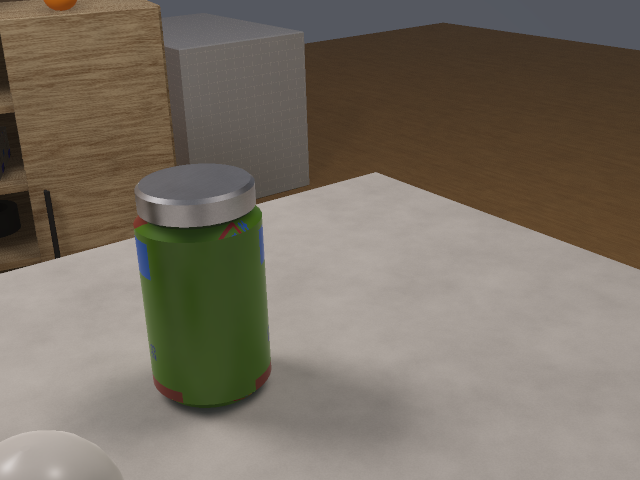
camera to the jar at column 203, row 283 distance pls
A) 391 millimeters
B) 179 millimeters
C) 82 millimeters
A)

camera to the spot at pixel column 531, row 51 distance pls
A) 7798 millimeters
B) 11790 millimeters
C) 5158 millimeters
C)

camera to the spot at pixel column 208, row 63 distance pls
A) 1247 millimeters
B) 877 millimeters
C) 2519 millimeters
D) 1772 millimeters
C)

